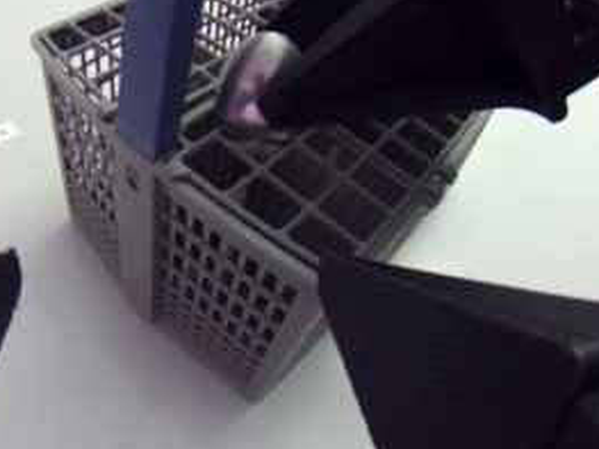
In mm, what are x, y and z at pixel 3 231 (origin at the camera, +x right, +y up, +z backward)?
(-158, -8, -246)

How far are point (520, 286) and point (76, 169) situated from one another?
0.267 metres

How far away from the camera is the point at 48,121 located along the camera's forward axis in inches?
11.74

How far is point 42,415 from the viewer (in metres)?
0.200

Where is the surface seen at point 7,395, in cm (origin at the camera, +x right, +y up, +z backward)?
(-12.6, -8.4, -20.0)

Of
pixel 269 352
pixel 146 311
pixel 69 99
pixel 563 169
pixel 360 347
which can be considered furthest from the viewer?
pixel 563 169

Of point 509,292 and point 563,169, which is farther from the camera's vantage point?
point 563,169

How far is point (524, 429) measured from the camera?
55 mm

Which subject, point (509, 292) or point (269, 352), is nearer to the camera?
point (509, 292)

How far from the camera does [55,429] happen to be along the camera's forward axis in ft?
0.651

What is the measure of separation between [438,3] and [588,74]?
0.046 meters

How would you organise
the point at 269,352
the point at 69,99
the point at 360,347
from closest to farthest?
the point at 360,347 → the point at 69,99 → the point at 269,352

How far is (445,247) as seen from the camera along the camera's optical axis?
31.3 cm

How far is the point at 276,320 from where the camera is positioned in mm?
168

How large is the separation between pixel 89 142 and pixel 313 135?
8.2 centimetres

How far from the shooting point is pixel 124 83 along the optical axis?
0.133 m

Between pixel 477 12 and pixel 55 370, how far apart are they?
0.220m

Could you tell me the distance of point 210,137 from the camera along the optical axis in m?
0.155

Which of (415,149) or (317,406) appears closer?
(415,149)

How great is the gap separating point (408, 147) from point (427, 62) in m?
0.045

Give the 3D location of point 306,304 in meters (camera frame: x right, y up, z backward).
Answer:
(0.003, -0.023, -0.151)

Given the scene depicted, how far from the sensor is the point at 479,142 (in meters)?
0.382

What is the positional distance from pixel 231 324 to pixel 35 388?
100 millimetres
